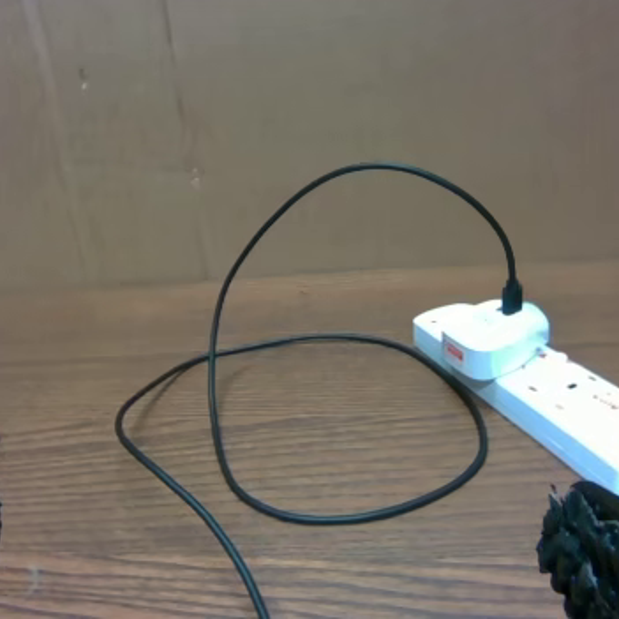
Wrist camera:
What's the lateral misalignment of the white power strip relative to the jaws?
185 millimeters right
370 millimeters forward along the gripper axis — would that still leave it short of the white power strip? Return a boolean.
false
